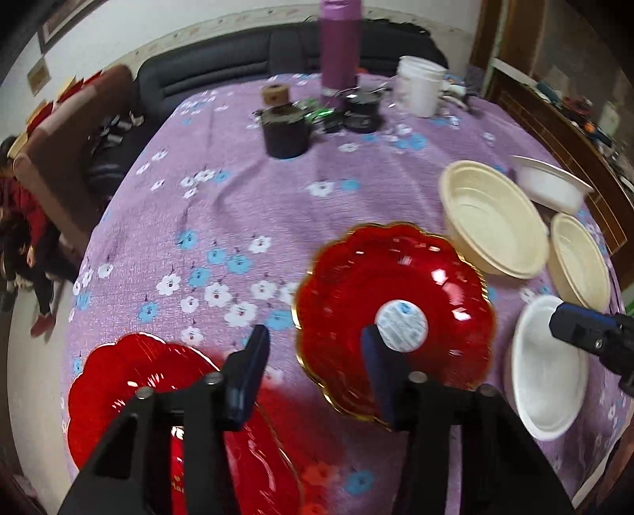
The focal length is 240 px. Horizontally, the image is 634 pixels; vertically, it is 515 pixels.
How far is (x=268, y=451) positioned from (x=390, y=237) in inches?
7.17

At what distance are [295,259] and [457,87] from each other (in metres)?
0.555

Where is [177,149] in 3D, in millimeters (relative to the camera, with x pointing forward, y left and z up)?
(306, 218, 185)

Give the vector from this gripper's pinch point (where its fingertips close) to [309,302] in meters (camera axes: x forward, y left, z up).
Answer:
(0.042, 0.005, 0.009)

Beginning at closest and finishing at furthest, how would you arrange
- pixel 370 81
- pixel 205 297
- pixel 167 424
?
pixel 167 424 → pixel 205 297 → pixel 370 81

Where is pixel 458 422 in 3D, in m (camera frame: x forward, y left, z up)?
(0.061, -0.049, -0.054)

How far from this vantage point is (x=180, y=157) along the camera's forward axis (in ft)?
0.963

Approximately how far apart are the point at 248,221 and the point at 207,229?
45mm

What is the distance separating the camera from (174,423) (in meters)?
0.062

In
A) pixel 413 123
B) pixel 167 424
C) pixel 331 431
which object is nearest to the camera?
pixel 167 424

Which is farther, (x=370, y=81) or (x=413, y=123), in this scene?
(x=370, y=81)

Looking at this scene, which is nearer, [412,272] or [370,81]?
[412,272]

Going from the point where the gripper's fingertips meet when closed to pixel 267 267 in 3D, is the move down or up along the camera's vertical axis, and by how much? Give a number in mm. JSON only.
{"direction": "up", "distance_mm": 34}

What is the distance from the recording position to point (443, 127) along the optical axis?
1.126ft

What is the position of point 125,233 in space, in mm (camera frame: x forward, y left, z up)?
(222, 227, 40)

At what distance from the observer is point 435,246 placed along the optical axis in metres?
0.193

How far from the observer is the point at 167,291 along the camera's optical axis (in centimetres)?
19.9

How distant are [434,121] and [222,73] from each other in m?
1.168

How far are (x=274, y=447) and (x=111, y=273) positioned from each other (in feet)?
0.783

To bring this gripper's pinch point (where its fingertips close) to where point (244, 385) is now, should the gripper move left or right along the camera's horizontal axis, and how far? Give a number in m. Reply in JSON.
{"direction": "left", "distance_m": 0.025}

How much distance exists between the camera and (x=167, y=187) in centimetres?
26.2

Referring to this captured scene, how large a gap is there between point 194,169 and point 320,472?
1.172 ft

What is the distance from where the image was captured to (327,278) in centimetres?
18.6

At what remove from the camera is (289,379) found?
16.7cm

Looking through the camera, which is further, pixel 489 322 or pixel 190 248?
pixel 190 248

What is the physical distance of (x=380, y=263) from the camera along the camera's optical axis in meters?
0.200

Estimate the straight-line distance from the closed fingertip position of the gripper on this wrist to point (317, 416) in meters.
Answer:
0.077
